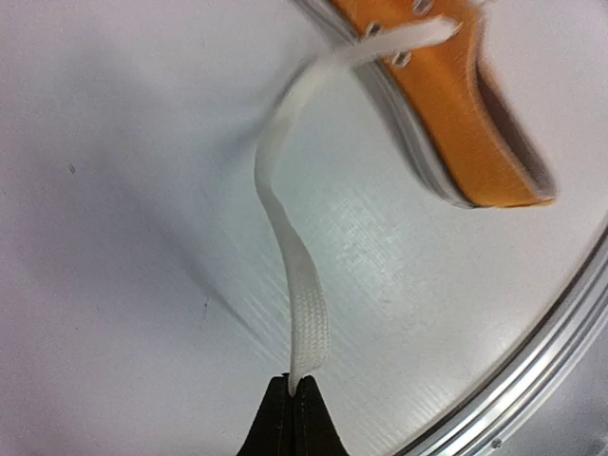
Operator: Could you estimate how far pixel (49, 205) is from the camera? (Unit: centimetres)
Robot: 16.3cm
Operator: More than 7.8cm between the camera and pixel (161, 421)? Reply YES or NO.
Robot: YES
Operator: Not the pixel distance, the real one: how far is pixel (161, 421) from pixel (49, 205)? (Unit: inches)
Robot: 6.7in
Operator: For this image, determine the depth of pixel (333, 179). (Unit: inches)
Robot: 7.3in
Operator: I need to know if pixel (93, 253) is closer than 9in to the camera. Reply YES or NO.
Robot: YES
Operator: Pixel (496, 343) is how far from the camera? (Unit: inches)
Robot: 8.9in
